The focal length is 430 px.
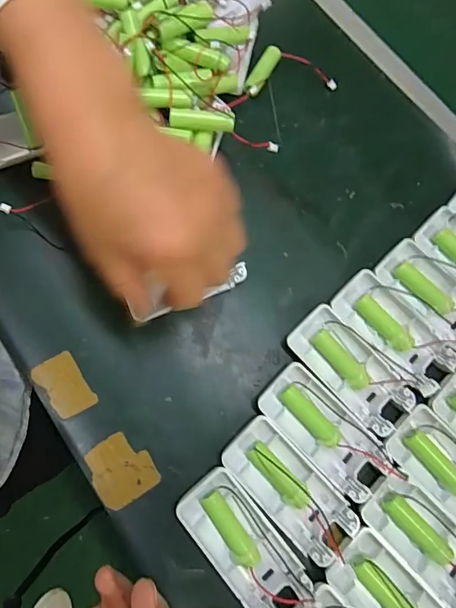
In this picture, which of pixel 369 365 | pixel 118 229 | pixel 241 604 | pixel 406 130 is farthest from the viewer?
pixel 406 130

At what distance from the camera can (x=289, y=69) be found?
38.9 cm

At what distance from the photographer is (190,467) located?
32.5 centimetres

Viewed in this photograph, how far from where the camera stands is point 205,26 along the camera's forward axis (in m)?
0.32

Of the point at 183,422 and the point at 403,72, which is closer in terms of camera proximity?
the point at 183,422

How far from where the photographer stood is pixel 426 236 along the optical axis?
0.38 metres

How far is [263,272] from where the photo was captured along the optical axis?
14.09 inches

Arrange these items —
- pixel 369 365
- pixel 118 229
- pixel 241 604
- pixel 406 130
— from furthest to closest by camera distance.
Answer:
pixel 406 130 > pixel 369 365 > pixel 241 604 > pixel 118 229

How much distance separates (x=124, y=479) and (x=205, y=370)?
0.313 feet

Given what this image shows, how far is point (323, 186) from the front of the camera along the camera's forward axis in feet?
1.25

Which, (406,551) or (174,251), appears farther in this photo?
(406,551)

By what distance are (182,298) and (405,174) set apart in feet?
0.85

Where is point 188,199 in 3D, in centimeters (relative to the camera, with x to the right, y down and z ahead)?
(-2.2, -5.5, 21.6)

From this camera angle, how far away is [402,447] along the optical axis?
34.9 centimetres

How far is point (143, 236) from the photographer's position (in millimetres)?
208

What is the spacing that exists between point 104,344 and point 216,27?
0.27 metres

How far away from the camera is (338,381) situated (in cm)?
35.2

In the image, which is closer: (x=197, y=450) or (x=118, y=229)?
(x=118, y=229)

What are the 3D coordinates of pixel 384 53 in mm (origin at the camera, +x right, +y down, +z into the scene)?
(145, -245, 419)

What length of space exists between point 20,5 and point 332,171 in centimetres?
28.1

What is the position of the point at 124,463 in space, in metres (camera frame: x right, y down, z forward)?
(-0.078, 0.111, 0.318)

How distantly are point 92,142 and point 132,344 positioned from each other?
0.18 m

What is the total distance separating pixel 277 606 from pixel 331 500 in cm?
7.4
